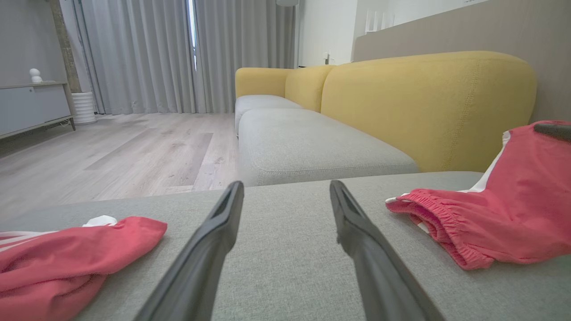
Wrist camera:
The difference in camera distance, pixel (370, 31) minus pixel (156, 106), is -1.60 m.
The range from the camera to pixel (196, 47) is 3.10 m.
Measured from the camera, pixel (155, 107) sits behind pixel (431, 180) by 2.80 m.
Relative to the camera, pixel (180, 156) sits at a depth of 1.61 m.
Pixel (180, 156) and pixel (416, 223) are 1.64 m apart.
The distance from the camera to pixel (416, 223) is 0.30 m.
